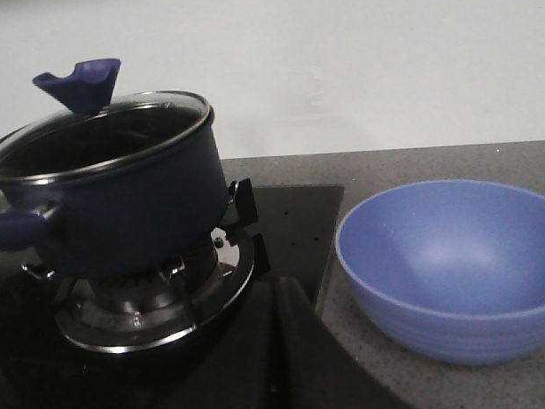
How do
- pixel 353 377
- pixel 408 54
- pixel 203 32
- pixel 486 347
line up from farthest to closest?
pixel 203 32 → pixel 408 54 → pixel 486 347 → pixel 353 377

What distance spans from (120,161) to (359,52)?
1.222 ft

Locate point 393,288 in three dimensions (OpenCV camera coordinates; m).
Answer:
(0.091, 0.063, 0.328)

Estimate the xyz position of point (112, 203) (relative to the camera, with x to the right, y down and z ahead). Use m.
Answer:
(-0.102, -0.001, 0.280)

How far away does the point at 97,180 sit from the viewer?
0.875 feet

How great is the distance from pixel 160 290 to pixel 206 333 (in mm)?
49

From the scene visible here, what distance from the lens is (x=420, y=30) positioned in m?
0.509

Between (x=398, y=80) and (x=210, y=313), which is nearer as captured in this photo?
(x=210, y=313)

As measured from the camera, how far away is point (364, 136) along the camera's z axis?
23.12 inches

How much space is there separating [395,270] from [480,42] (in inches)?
12.78

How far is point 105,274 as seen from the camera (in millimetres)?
307

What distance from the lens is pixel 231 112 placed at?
2.004 feet

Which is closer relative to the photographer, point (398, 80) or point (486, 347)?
point (486, 347)

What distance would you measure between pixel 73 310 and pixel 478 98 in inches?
19.73

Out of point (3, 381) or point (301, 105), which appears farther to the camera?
point (301, 105)

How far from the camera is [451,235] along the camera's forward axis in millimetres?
338

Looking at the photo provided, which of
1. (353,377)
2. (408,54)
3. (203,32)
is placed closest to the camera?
(353,377)

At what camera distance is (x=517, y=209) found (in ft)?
1.005

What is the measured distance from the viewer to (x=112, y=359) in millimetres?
326

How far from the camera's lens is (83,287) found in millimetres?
395

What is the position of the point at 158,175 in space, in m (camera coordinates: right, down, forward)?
(-0.075, -0.019, 0.285)

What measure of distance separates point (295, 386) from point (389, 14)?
52.4cm

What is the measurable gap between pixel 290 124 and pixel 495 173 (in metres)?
0.266
